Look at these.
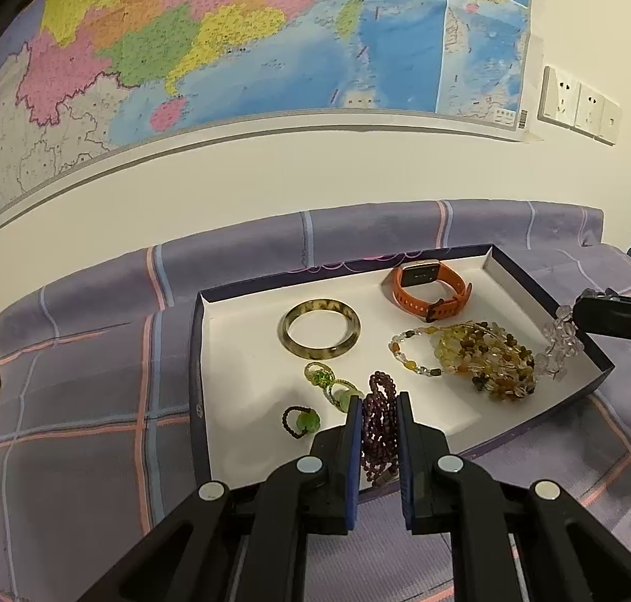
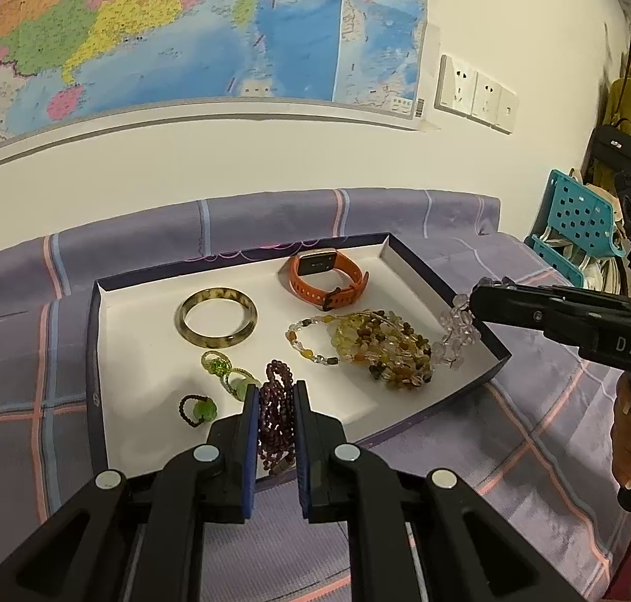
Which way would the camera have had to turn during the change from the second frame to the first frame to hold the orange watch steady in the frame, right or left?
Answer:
Right.
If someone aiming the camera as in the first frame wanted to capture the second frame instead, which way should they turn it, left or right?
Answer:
Right.
